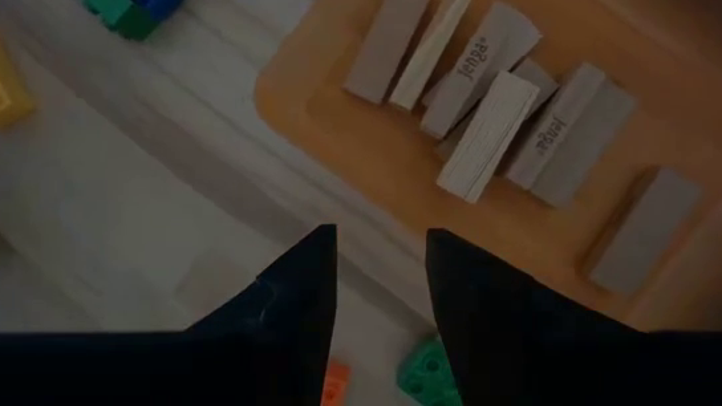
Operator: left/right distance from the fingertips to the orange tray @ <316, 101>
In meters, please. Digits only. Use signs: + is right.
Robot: -0.029
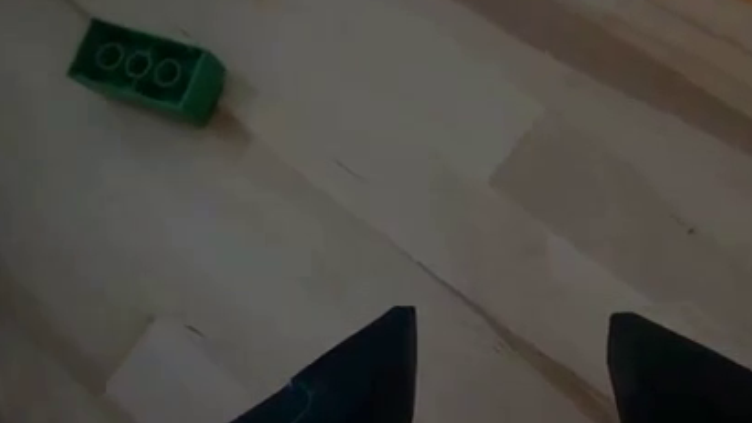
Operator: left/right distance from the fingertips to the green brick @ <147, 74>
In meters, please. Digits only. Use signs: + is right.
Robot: -0.156
